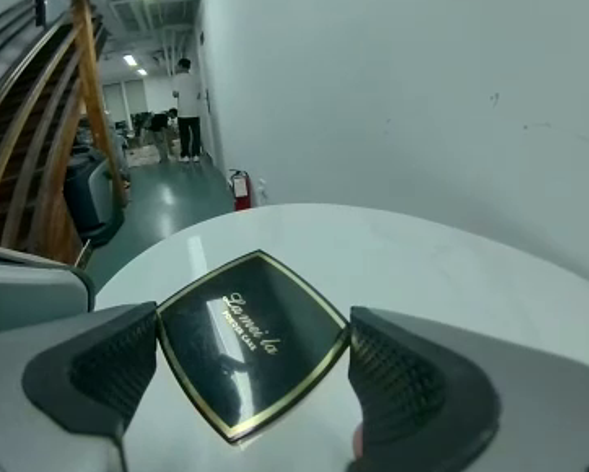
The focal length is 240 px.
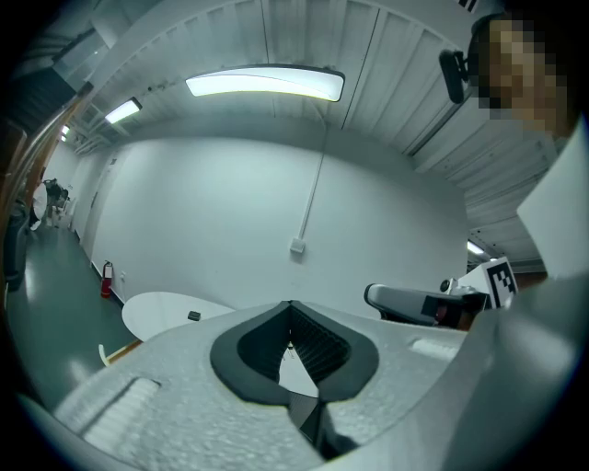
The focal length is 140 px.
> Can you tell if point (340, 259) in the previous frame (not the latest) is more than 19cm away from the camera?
yes
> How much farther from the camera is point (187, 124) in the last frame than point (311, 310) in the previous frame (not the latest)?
115.1cm
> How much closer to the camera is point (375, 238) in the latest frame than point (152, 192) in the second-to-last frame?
167.6cm
